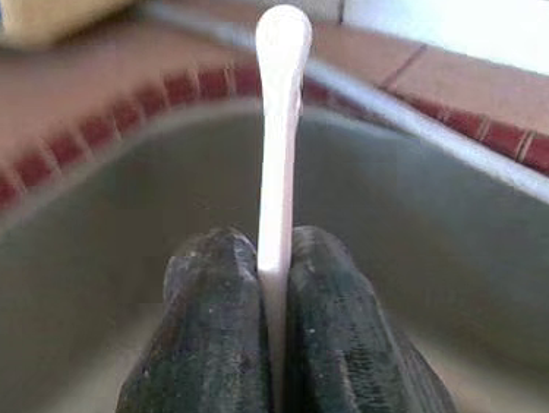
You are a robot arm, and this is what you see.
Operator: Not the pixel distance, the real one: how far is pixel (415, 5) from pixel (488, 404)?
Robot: 8.9 in
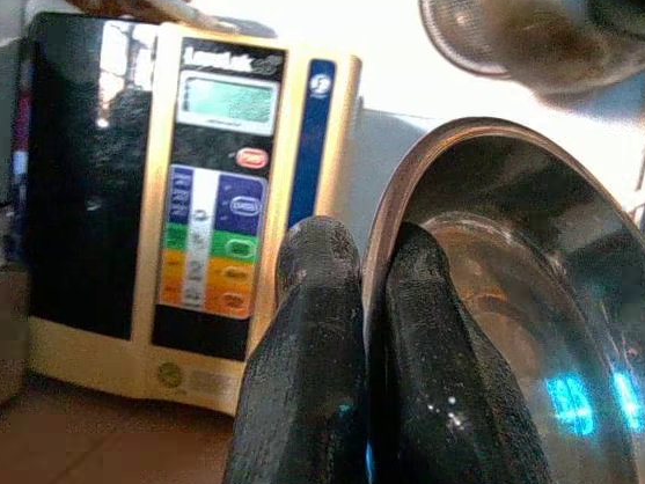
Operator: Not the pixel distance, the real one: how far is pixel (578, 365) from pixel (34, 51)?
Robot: 15.3 in
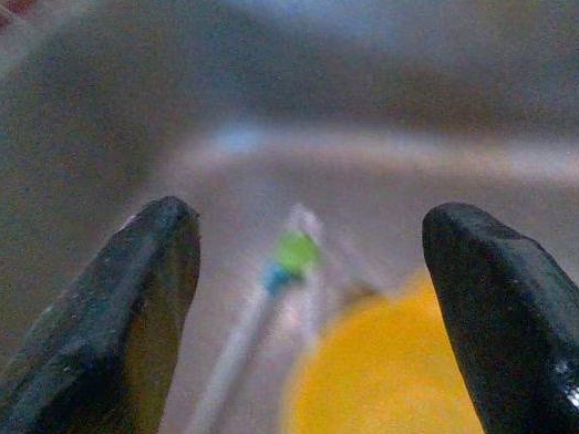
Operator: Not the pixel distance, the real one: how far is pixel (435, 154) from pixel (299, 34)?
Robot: 4.4 in
